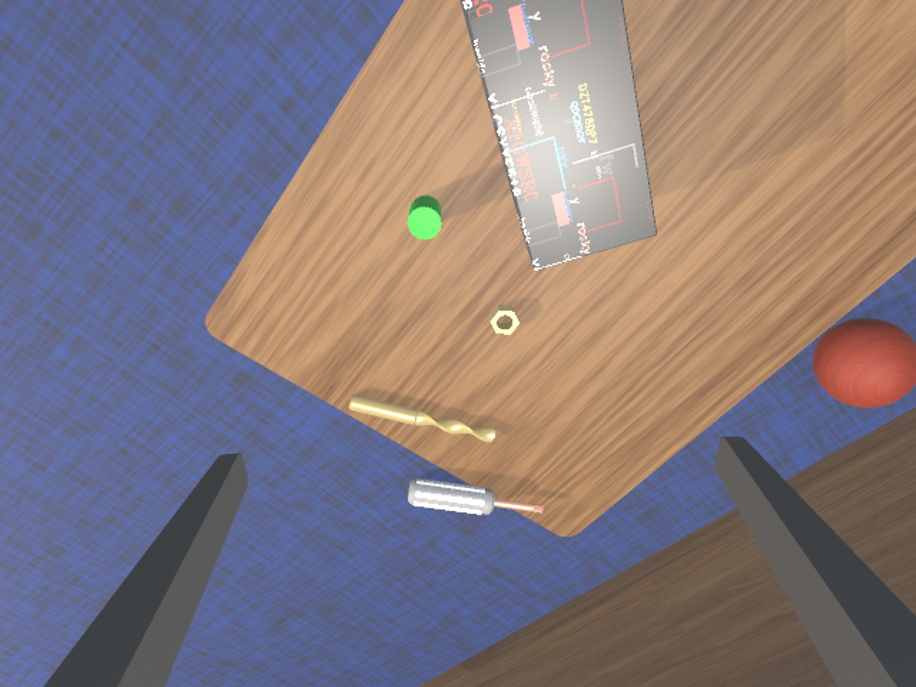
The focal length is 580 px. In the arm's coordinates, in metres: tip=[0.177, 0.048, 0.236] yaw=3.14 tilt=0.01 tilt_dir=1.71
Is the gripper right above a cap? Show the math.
Cap: pixel (424, 218)
Going straight down, the gripper lands at: (459, 162)
Offset right in the picture ≈ -0.025 m
Offset up in the picture ≈ -0.029 m
Picture right, in the arm's axes = (cos(yaw), sin(yaw)) = (cos(3.14), sin(3.14)) = (-1.000, 0.002)
Picture up, in the arm's axes = (-sin(yaw), cos(yaw)) = (-0.002, -1.000)
Move = offset right × picture right + offset up × picture up = -0.025 × (-1.000, 0.002) + (-0.029) × (-0.002, -1.000) = (0.025, 0.029) m
New position = tip + move = (0.177, 0.048) + (0.025, 0.029) = (0.202, 0.077) m
Distance to move = √(0.025² + 0.029²) = 0.038 m
Lined up (within 0.02 m)? 0.038 ≥ 0.02, so no
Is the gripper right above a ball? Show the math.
Ball: pixel (866, 362)
Going straight down, the gripper lands at: (459, 162)
Offset right in the picture ≈ 0.279 m
Offset up in the picture ≈ -0.137 m
Picture right, in the arm's axes = (cos(yaw), sin(yaw)) = (cos(3.14), sin(3.14)) = (-1.000, 0.002)
Picture up, in the arm's axes = (-sin(yaw), cos(yaw)) = (-0.002, -1.000)
Move = offset right × picture right + offset up × picture up = 0.279 × (-1.000, 0.002) + (-0.137) × (-0.002, -1.000) = (-0.279, 0.138) m
New position = tip + move = (0.177, 0.048) + (-0.279, 0.138) = (-0.102, 0.186) m
Distance to move = √((-0.279)² + 0.138²) = 0.311 m
Lined up (within 0.02 m)? 0.311 ≥ 0.02, so no
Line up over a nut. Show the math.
Nut: pixel (504, 327)
Going straight down, the gripper lands at: (459, 162)
Offset right in the picture ≈ 0.030 m
Offset up in the picture ≈ -0.125 m
Picture right, in the arm's axes = (cos(yaw), sin(yaw)) = (cos(3.14), sin(3.14)) = (-1.000, 0.002)
Picture up, in the arm's axes = (-sin(yaw), cos(yaw)) = (-0.002, -1.000)
Move = offset right × picture right + offset up × picture up = 0.030 × (-1.000, 0.002) + (-0.125) × (-0.002, -1.000) = (-0.030, 0.125) m
New position = tip + move = (0.177, 0.048) + (-0.030, 0.125) = (0.147, 0.173) m
Distance to move = √((-0.030)² + 0.125²) = 0.129 m
Lined up before the move (within 0.02 m)? 0.129 ≥ 0.02, so no
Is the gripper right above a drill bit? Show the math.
Drill bit: pixel (417, 417)
Going straight down, the gripper lands at: (459, 162)
Offset right in the picture ≈ -0.043 m
Offset up in the picture ≈ -0.205 m
Picture right, in the arm's axes = (cos(yaw), sin(yaw)) = (cos(3.14), sin(3.14)) = (-1.000, 0.002)
Picture up, in the arm's axes = (-sin(yaw), cos(yaw)) = (-0.002, -1.000)
Move = offset right × picture right + offset up × picture up = -0.043 × (-1.000, 0.002) + (-0.205) × (-0.002, -1.000) = (0.043, 0.205) m
New position = tip + move = (0.177, 0.048) + (0.043, 0.205) = (0.220, 0.253) m
Distance to move = √(0.043² + 0.205²) = 0.209 m
Lined up (within 0.02 m)? 0.209 ≥ 0.02, so no
